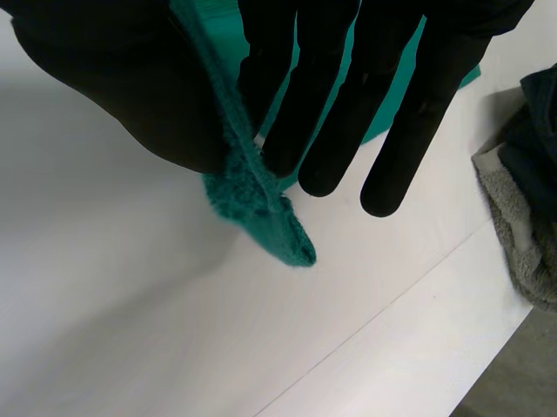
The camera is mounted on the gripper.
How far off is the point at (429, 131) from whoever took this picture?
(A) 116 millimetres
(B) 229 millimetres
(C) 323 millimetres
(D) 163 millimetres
A
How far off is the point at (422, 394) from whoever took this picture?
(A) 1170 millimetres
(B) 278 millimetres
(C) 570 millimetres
B
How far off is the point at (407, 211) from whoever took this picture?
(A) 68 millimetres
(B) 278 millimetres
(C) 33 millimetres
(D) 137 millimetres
B
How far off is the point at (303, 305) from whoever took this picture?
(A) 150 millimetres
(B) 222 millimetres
B
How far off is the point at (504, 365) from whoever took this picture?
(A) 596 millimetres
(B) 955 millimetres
B
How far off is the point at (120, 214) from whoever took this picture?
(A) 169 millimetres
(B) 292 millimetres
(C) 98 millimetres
A
